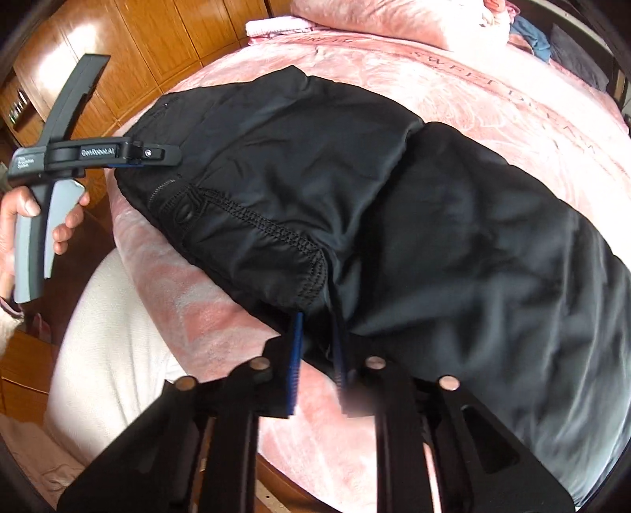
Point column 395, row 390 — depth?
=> Somewhere near 63 millimetres.
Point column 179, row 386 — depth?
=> Somewhere near 62 millimetres.
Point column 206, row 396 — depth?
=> Somewhere near 65 millimetres.
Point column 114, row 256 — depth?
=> Somewhere near 195 millimetres.
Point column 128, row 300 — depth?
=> Somewhere near 188 millimetres.
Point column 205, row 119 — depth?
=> Somewhere near 224 millimetres.
